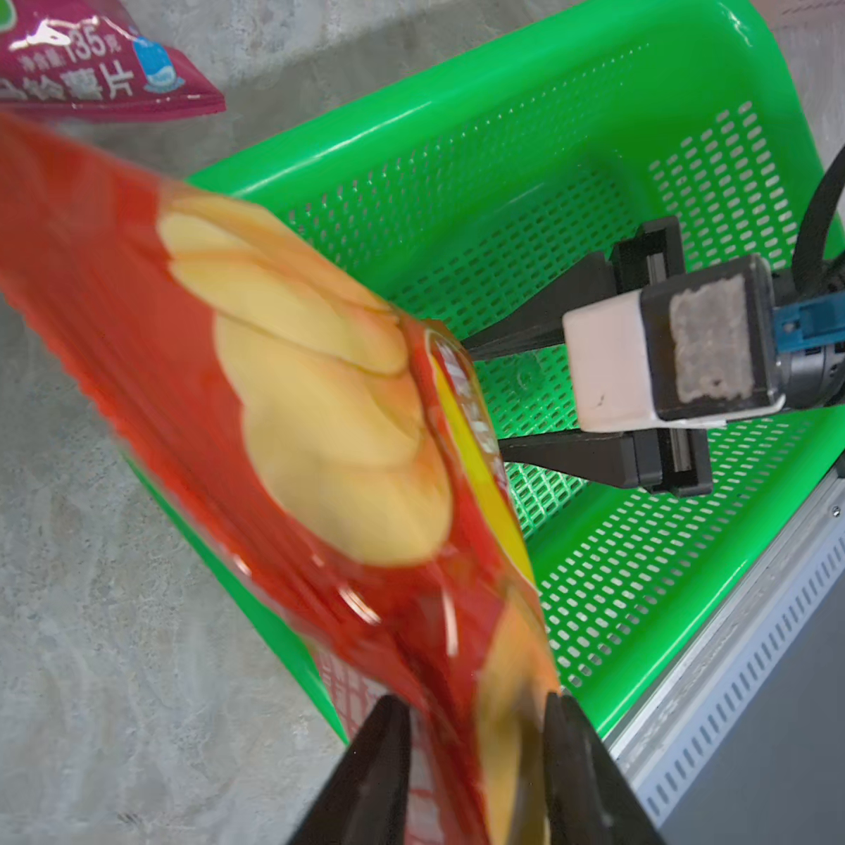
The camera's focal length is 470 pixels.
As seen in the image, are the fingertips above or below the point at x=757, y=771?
above
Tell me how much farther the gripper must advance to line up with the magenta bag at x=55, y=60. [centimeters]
13.1 cm
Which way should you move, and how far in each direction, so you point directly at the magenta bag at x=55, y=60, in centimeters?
14.0 cm to the left / 12.4 cm up
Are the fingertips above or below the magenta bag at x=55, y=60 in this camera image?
below
